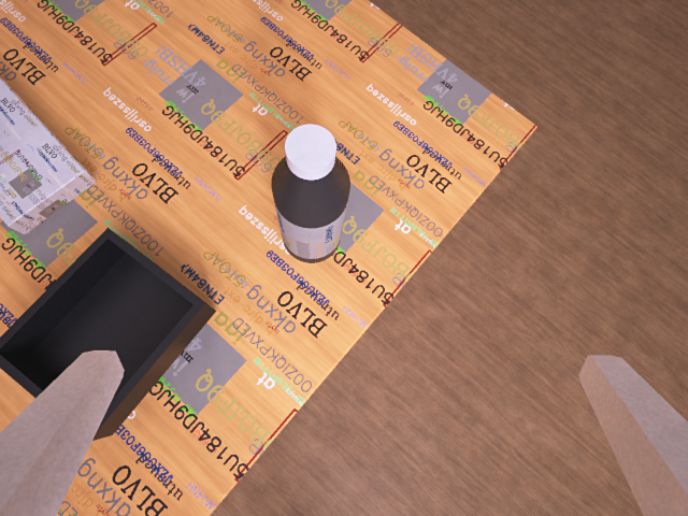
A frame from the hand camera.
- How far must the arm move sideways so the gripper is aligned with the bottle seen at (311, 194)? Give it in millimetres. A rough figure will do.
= 25 left
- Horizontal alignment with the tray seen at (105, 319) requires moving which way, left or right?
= left
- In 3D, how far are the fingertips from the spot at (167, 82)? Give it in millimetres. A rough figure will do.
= 439
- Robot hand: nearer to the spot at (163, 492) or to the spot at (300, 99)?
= spot at (163, 492)
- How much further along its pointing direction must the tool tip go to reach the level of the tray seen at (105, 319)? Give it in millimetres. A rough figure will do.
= 203
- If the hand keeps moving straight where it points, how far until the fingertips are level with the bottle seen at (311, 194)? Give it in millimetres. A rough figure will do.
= 181
